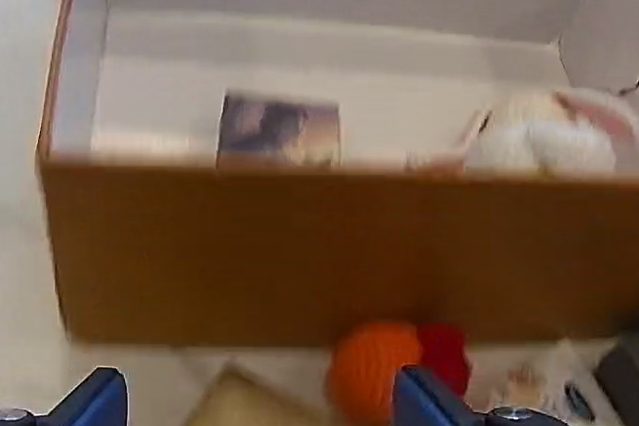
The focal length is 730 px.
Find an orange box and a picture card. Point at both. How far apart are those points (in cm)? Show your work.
Orange box: at (417, 261), depth ≈ 24.8 cm
Picture card: at (279, 130), depth ≈ 33.6 cm
Difference across the image ≈ 7.1 cm
Depth difference = 33.6 - 24.8 = 8.8 cm
Total distance = sqrt(difference across the image^2 + depth difference^2) = sqrt(7.1^2 + 8.8^2) = 11.3 cm
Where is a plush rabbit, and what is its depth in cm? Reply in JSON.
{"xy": [548, 139], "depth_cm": 29.1}
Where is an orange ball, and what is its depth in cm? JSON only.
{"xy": [373, 372], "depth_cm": 25.8}
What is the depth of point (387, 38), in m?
0.43
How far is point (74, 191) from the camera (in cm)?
20.6
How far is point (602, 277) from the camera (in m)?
0.27
